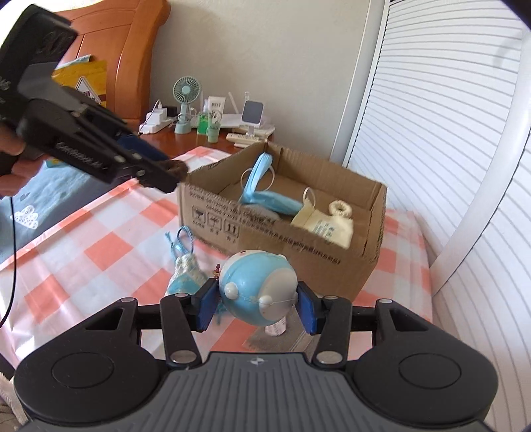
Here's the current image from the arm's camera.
> Scanning this photo from top to bottom, which do you reach first, the blue plush toy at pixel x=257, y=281 or the blue face mask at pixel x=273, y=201?
The blue face mask.
> A horizontal line sweeps up the photo from the bottom edge. Which of the blue face mask or the blue plush toy does it touch first?
The blue plush toy.
